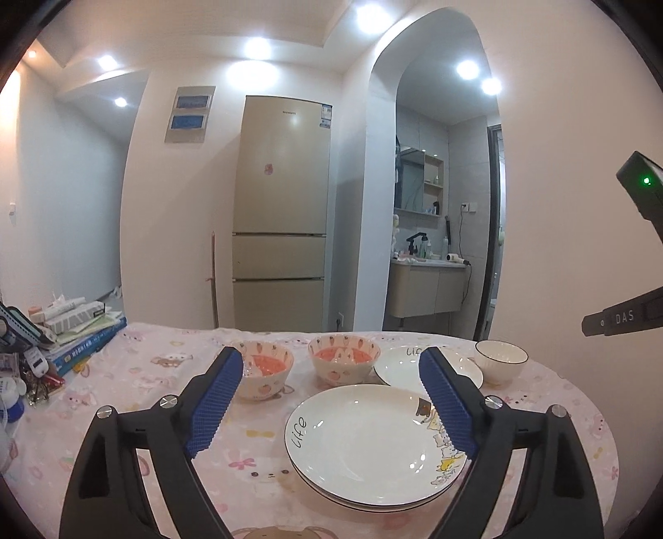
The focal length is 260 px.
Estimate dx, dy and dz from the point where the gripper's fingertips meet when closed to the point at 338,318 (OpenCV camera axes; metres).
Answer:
(0.056, 0.260, 1.777)

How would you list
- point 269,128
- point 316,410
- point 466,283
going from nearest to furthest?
point 316,410, point 269,128, point 466,283

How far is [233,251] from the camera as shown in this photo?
1259 mm

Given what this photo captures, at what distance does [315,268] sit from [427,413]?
1.194m

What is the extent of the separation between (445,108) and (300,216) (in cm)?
191.6

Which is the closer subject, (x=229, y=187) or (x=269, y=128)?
(x=269, y=128)

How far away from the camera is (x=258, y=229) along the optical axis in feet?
4.213

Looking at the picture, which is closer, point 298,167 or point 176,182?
point 298,167

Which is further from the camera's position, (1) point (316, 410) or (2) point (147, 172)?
(2) point (147, 172)

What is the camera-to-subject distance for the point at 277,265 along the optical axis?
4.441 feet

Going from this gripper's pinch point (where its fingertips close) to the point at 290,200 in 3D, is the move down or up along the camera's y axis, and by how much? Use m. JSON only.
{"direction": "up", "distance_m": 0.457}

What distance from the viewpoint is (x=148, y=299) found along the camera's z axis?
1518 millimetres

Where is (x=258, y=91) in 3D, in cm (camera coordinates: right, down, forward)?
(-56.3, -145.6, 152.2)

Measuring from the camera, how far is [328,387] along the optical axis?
0.390 metres

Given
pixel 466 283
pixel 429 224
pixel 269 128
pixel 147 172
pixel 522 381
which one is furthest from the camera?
pixel 429 224

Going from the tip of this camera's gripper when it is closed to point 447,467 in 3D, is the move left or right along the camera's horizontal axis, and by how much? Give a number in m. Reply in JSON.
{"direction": "right", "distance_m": 0.119}

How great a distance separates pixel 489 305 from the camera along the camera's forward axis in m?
2.082

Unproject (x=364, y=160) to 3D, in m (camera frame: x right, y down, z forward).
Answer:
(0.215, -0.765, 1.499)

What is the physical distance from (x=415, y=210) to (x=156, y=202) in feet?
7.014

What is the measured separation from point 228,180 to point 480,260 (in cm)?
215.9

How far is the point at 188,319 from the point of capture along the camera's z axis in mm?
1645

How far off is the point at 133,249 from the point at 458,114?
10.190 ft

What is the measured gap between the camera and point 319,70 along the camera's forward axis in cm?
162.5

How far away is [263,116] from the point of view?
1.156 metres

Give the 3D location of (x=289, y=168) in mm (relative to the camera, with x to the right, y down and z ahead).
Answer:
(-229, -598, 1275)

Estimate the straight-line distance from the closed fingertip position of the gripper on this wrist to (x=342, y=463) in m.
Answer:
0.192

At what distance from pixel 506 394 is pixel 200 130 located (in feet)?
6.944
